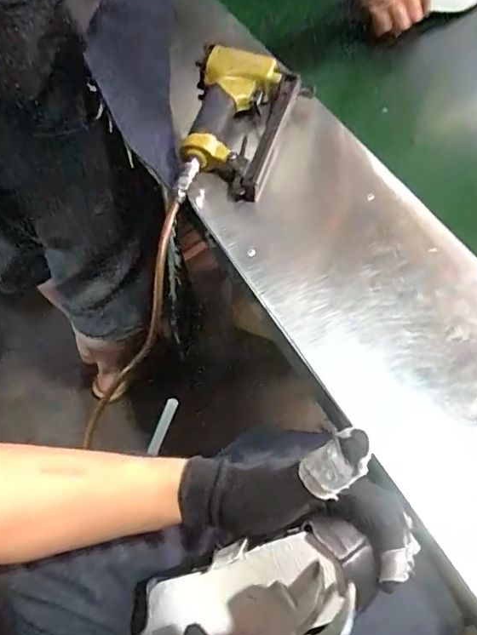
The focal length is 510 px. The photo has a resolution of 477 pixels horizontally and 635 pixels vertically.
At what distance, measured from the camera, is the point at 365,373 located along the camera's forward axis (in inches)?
19.24

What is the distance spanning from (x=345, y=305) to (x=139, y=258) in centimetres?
37.8

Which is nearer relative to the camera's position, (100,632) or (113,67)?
(100,632)

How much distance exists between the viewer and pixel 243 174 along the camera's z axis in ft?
1.97

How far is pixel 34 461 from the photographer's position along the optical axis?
0.34 meters

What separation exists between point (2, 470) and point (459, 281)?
461 millimetres

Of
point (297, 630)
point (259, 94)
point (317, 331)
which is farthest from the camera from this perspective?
point (259, 94)

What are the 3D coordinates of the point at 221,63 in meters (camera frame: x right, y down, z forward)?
(-0.021, -0.305, 0.667)

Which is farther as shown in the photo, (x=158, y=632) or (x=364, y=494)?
(x=158, y=632)

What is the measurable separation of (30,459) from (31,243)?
51.3 cm

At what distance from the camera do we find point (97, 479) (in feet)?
1.12

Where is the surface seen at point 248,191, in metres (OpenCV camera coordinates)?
(0.010, -0.136, 0.595)

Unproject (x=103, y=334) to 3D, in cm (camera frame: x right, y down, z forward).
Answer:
(-23.9, 3.5, 90.5)

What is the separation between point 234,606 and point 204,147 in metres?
0.47

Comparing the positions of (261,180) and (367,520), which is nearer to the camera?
(367,520)

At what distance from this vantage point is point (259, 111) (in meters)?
0.67

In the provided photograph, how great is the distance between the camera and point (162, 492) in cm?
33.7

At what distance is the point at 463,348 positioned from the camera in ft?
1.64

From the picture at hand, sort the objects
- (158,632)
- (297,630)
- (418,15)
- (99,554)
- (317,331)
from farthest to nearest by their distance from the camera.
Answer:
(418,15)
(317,331)
(99,554)
(158,632)
(297,630)

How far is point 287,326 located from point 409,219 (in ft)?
0.63

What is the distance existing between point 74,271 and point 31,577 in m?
0.50

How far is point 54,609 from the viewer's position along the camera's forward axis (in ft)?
1.35

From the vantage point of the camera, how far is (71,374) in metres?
1.19
